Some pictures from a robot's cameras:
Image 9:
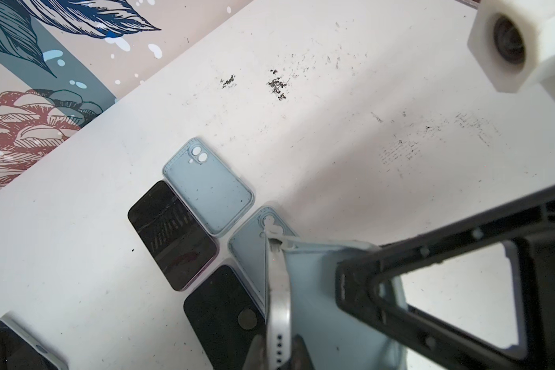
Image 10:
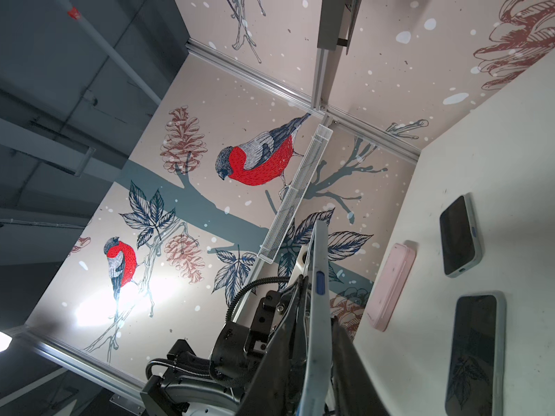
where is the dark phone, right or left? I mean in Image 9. Left.
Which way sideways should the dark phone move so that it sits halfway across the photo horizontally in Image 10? Left.
